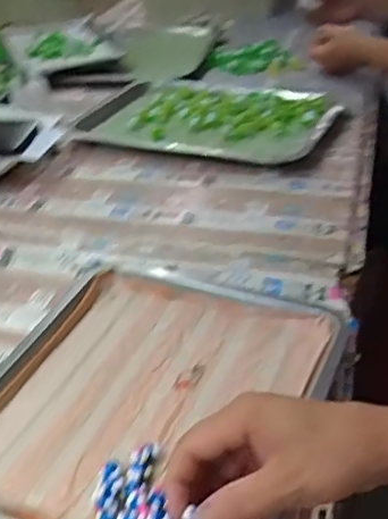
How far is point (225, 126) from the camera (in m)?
0.876
